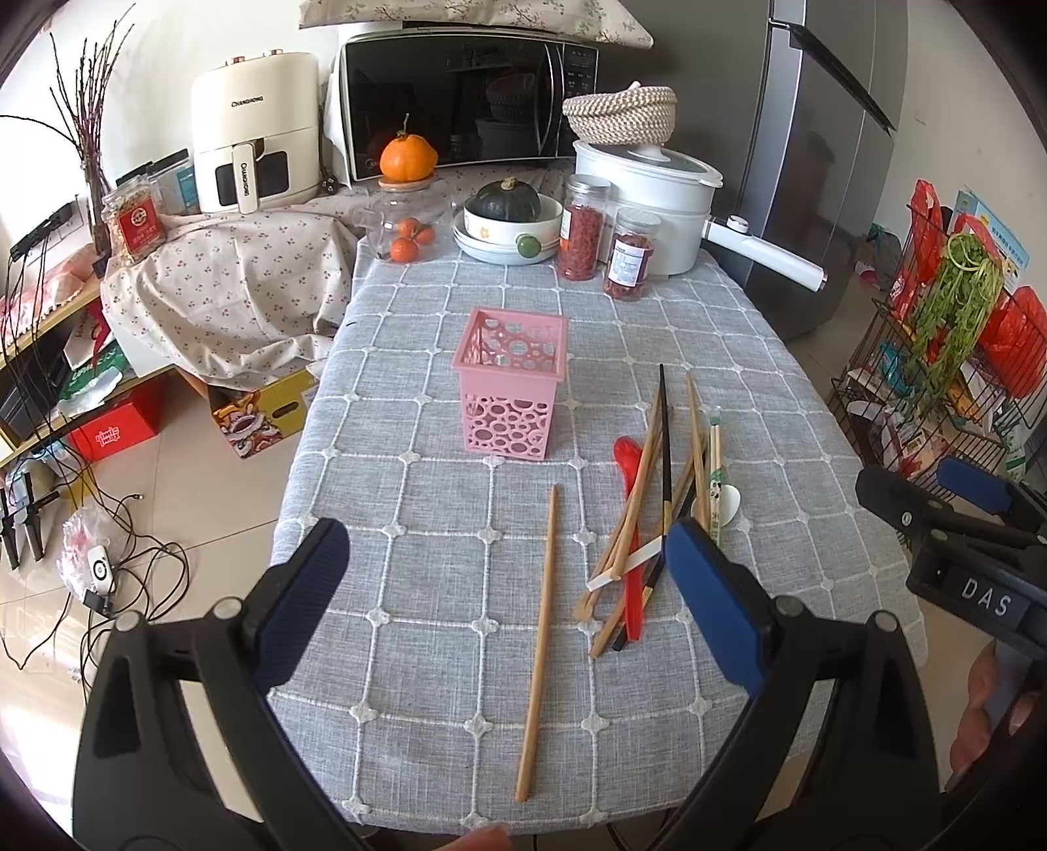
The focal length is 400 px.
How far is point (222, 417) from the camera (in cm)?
59.2
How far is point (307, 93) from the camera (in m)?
0.442
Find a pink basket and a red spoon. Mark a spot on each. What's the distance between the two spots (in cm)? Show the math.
Pink basket: at (510, 355), depth ≈ 33.3 cm
Red spoon: at (627, 450), depth ≈ 33.9 cm
Gap in the image plane ≈ 13.0 cm
Depth gap = 33.9 - 33.3 = 0.6 cm
Total distance = √(gap in the image plane² + depth gap²) = √(13.0² + 0.6²) = 13.0 cm
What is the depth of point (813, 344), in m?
1.011
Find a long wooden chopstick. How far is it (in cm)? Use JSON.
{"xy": [540, 669], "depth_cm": 21.5}
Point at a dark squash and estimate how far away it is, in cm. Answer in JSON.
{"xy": [507, 199], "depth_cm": 51.6}
